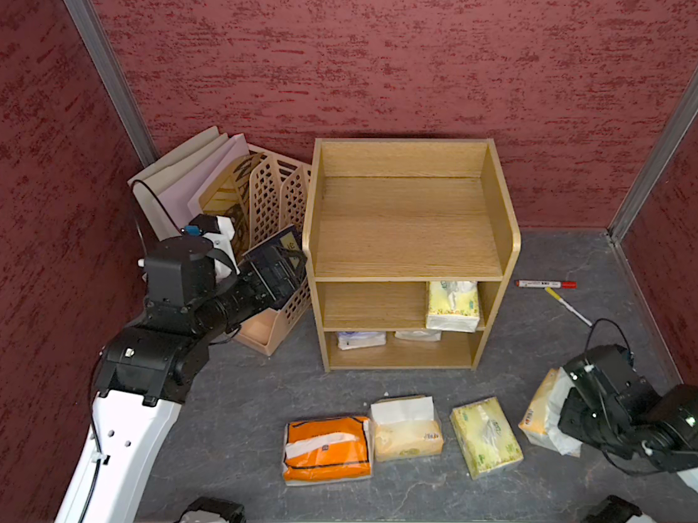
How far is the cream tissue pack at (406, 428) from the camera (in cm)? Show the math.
Physical span ≈ 12.8 cm
Opposite edges: (371, 432), (440, 425)
Span in pixels = √((440 - 371)² + (432 - 425)²) = 69 px
Focal length ≈ 450 px
Distance = focal length · physical span / span in pixels = 450 · 12.8 / 69 = 83.5 cm
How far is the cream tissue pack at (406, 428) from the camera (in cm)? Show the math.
Physical span ≈ 10.8 cm
Opposite edges: (403, 398), (409, 459)
Span in pixels = √((409 - 403)² + (459 - 398)²) = 61 px
Distance = focal length · physical span / span in pixels = 450 · 10.8 / 61 = 79.7 cm
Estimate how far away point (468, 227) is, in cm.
79.0
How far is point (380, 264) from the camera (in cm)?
73.5
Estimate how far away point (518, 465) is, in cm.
84.0
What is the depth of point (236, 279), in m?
0.58
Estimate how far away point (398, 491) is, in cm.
82.0
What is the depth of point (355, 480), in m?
0.82
